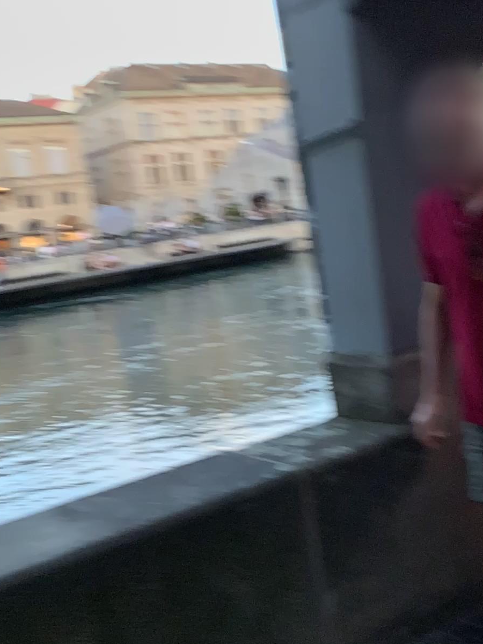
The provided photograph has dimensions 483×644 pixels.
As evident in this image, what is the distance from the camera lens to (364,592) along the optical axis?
2.61m

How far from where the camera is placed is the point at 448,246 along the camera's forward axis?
2.14 metres

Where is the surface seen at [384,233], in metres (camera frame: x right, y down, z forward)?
(0.47, -0.29, 2.78)

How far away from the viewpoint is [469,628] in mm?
2688

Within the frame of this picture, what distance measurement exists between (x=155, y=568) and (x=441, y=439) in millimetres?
1061

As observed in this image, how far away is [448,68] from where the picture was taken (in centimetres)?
289

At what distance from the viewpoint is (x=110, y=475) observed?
2.58 metres

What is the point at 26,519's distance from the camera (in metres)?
2.30

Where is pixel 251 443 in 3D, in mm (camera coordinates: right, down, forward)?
(33, 387, 2710)

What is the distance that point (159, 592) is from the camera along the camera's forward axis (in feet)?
7.25

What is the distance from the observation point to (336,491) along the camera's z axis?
2.54 meters

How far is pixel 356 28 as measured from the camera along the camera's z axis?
264 cm

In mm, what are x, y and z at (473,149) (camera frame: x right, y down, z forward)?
(566, -421, 2065)

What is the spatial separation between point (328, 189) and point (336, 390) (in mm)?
692
